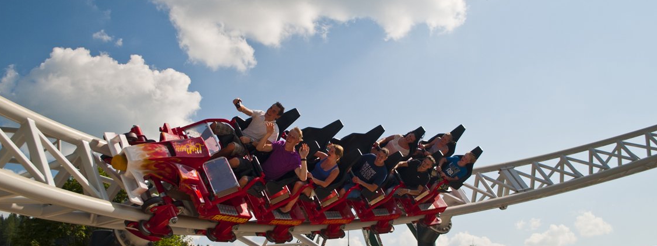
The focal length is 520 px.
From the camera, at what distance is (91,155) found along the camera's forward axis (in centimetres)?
488

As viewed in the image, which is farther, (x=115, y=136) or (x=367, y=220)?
(x=367, y=220)

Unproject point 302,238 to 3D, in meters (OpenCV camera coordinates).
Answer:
(-0.36, 1.62, 7.23)

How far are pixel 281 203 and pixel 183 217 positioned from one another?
1126 mm

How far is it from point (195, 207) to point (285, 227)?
146 cm

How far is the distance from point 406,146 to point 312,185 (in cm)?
249

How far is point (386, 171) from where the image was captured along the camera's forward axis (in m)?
6.81

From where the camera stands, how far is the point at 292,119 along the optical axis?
6.19 meters

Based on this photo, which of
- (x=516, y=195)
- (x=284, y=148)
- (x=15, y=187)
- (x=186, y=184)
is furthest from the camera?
(x=516, y=195)

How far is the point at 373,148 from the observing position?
25.0 ft

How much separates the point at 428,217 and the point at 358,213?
178 centimetres

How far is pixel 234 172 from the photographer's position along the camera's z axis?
5.29 meters

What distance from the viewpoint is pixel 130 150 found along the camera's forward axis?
4568 millimetres

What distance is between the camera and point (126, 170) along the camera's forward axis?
15.2 ft

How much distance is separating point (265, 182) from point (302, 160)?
459 millimetres

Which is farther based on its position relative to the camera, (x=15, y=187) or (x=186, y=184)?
(x=186, y=184)

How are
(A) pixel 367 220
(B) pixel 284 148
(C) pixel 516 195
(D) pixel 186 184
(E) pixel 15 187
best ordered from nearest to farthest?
(E) pixel 15 187, (D) pixel 186 184, (B) pixel 284 148, (A) pixel 367 220, (C) pixel 516 195

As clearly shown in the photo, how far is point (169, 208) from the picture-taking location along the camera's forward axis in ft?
15.9

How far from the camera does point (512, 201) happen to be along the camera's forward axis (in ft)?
31.4

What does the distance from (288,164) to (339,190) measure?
3.71 ft

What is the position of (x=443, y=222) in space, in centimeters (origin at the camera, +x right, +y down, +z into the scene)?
(200, 174, 906)

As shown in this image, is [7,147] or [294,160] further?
[294,160]

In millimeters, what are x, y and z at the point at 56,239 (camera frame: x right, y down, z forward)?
(-8049, 3439, 15094)
